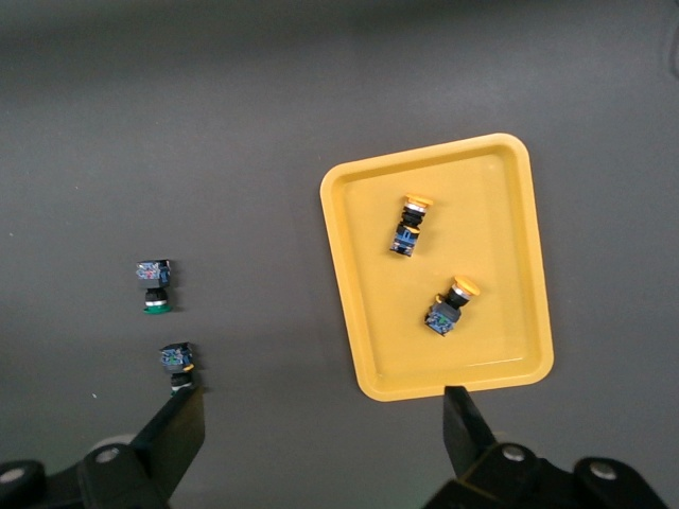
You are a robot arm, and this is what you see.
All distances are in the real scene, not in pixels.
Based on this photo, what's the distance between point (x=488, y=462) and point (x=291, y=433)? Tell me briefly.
Looks like 593 mm.

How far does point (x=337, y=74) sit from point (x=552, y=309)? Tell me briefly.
It comes to 426 mm.

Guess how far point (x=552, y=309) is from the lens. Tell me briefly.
About 555 mm from the camera.

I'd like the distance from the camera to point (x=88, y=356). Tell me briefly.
Point (x=88, y=356) sits about 660 mm away.

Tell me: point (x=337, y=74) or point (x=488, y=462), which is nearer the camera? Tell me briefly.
It looks like point (x=488, y=462) is nearer.

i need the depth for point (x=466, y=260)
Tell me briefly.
I'd say 557 mm.

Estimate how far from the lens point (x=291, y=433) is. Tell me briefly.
Looks like 638 mm.

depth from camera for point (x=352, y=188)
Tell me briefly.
I'd say 559 mm.

